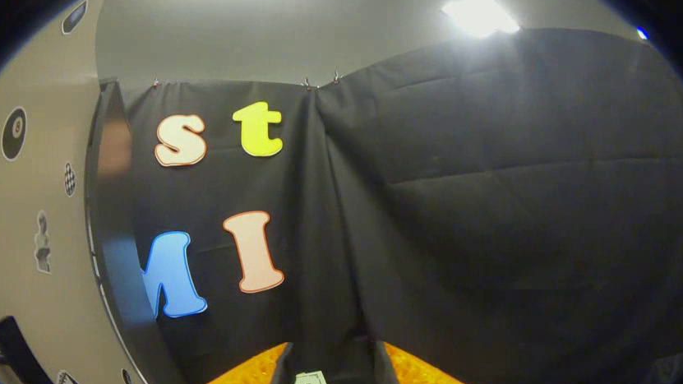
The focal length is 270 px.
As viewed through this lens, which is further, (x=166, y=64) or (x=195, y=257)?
(x=166, y=64)

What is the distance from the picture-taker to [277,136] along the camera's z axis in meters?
1.066

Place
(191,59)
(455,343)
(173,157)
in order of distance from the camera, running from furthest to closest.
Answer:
(191,59) > (173,157) > (455,343)

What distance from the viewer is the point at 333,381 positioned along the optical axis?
2.733ft

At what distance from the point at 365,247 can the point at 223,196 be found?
532 millimetres

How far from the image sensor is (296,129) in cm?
111.4

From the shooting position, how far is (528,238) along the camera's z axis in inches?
21.98

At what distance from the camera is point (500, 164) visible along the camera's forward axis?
641mm

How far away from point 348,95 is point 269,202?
0.597 m

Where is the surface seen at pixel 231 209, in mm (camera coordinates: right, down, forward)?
(-386, 58, 866)

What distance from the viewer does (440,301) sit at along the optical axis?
2.267ft

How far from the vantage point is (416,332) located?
0.707 meters

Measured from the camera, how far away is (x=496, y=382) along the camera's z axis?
496 millimetres

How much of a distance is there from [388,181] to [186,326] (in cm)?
85.8

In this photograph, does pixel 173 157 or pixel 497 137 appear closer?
pixel 497 137

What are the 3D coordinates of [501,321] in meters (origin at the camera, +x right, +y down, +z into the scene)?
(0.464, 0.389, 0.559)

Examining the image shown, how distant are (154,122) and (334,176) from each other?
0.733m
